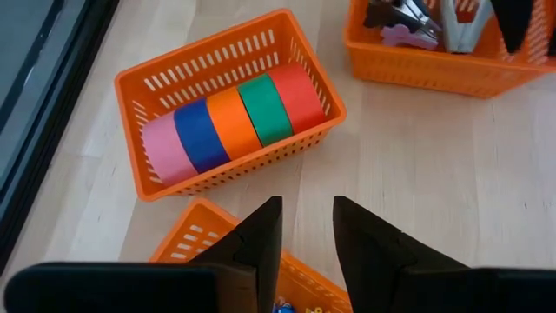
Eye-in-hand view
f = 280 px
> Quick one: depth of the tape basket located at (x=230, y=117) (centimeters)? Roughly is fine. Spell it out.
Twenty centimetres.
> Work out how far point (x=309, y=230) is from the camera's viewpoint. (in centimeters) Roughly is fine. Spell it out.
Twenty-three centimetres.
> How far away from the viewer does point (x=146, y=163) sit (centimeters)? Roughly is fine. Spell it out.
Twenty centimetres.
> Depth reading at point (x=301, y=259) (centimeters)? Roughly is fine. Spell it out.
Twenty-two centimetres.
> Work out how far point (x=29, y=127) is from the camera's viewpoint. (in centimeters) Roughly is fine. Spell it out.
Twenty-seven centimetres.
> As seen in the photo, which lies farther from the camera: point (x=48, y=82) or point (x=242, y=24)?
Point (x=48, y=82).
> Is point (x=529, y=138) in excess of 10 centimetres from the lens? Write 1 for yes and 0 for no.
1
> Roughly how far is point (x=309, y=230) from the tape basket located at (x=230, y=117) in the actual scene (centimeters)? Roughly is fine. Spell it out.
Eleven centimetres.
